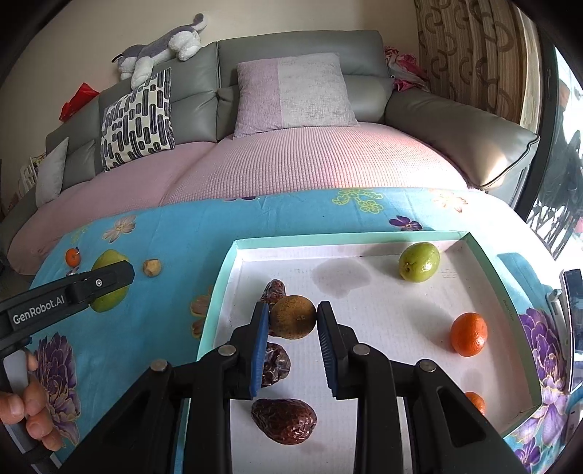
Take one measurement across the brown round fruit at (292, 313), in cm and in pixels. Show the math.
True span: about 2.5 cm
Edges: (292, 295), (292, 339)
Apparent span = 339 - 295 = 44 px
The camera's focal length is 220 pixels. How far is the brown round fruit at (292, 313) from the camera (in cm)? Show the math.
Depth = focal length * true span / apparent span = 220 * 2.5 / 44 = 12.5 cm
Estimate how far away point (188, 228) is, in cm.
31.4
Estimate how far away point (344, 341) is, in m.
0.09
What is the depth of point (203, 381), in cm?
6.1
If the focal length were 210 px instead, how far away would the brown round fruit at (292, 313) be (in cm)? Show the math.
Depth = focal length * true span / apparent span = 210 * 2.5 / 44 = 11.9 cm
